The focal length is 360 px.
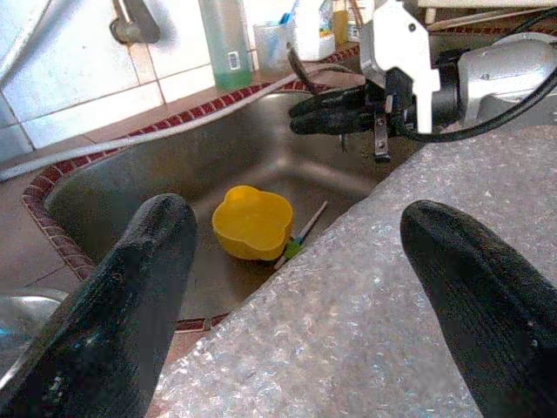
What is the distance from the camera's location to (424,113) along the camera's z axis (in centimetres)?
24.9

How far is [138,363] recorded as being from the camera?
66 millimetres

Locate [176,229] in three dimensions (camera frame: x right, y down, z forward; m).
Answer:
(-0.026, 0.005, 0.086)

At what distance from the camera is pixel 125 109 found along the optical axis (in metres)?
0.506

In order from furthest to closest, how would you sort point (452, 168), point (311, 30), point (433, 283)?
point (311, 30), point (452, 168), point (433, 283)

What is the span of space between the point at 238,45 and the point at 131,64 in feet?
0.523

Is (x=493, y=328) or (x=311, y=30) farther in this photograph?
(x=311, y=30)

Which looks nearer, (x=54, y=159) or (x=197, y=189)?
(x=54, y=159)

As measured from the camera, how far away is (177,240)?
8.7cm

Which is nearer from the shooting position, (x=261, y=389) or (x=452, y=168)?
(x=261, y=389)

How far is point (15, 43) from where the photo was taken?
388mm

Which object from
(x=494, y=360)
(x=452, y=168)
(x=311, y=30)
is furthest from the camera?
(x=311, y=30)

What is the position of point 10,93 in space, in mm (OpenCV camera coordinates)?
(-315, -135, 407)

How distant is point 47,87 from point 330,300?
453 mm

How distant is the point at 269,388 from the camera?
0.136 metres

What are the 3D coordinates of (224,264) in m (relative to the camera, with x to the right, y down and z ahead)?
(-0.072, 0.071, 0.448)

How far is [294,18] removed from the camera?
0.588 metres

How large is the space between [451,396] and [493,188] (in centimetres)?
14.5

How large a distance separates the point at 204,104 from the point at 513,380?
523 mm

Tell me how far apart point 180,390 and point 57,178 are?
34.2cm

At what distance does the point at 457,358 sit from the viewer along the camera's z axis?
7.8 centimetres

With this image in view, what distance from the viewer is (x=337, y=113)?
0.994ft
